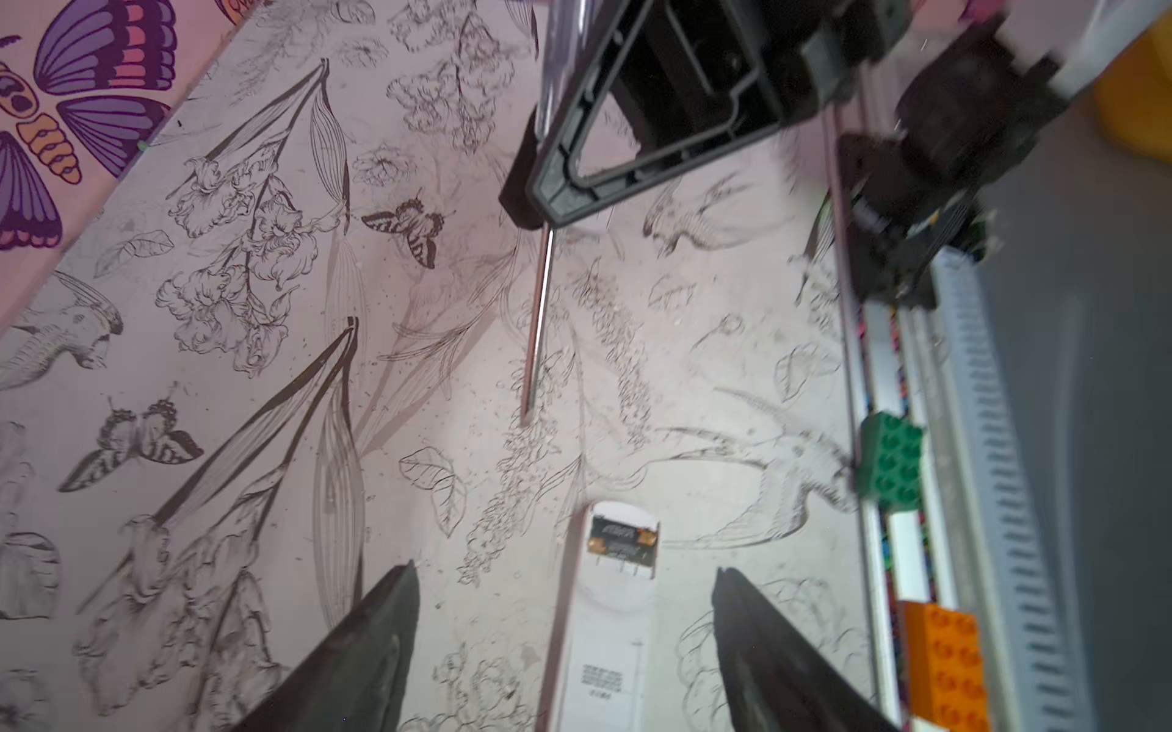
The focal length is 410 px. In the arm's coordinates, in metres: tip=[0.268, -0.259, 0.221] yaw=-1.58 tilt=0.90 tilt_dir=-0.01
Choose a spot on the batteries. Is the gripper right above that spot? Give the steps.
Batteries: pixel (624, 541)
Spot straight below the gripper: (559, 572)
Gap right in the image ≈ 0.045 m
Gap up in the image ≈ 0.018 m
Image right, in the arm's axes = (cos(yaw), sin(yaw)) = (cos(-1.58), sin(-1.58)) = (-0.009, -1.000)
Image up, in the arm's axes = (-sin(yaw), cos(yaw)) = (1.000, -0.009)
Move = gap right * image right + gap up * image up = 0.045 * (-0.009, -1.000) + 0.018 * (1.000, -0.009) = (0.018, -0.045) m
New position = tip + move = (0.268, -0.259) + (0.018, -0.045) = (0.286, -0.304) m
Distance to move = sqrt(0.018^2 + (-0.045)^2) = 0.048 m
Lined up (within 0.02 m)? 0.048 >= 0.02, so no
